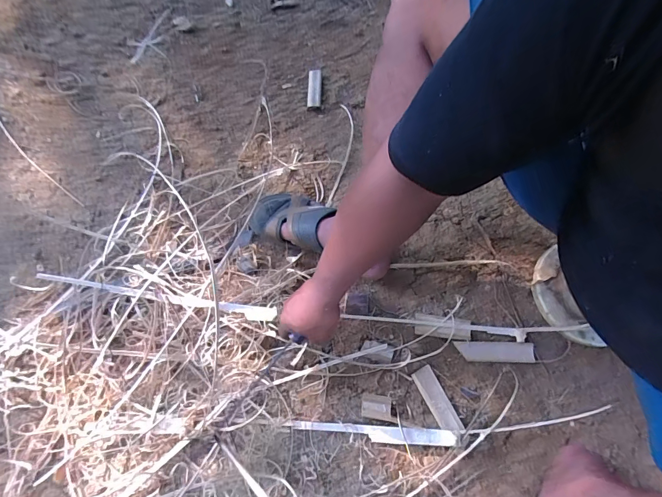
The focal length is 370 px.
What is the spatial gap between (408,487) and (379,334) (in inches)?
9.58

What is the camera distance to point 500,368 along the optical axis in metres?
0.658

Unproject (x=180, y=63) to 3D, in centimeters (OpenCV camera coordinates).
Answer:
(-35.5, -43.6, 87.1)

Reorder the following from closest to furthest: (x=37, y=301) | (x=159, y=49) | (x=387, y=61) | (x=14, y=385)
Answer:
(x=387, y=61) → (x=14, y=385) → (x=37, y=301) → (x=159, y=49)

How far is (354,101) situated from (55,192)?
66.7cm

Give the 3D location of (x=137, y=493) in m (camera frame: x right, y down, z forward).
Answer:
(-0.299, 0.380, 0.572)

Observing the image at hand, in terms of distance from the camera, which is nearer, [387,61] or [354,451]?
[387,61]

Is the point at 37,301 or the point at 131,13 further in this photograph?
the point at 131,13

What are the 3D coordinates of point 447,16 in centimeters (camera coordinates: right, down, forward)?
(12.1, -23.9, 38.0)

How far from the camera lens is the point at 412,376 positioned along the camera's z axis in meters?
0.652

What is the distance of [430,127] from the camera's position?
0.992 feet

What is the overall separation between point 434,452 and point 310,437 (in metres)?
0.208

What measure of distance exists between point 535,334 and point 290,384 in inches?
17.72

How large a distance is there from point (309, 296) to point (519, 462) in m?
0.460

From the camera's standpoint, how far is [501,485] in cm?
60.8

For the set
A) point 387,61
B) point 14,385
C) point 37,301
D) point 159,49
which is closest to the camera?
point 387,61

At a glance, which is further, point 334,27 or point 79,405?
point 334,27

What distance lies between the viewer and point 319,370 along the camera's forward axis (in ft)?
2.130

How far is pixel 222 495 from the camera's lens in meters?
0.576

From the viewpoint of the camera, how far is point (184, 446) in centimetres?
59.7

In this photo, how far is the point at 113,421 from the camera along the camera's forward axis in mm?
597

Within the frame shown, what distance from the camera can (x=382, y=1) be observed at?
105.8 centimetres

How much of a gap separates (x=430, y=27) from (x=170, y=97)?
0.655 metres
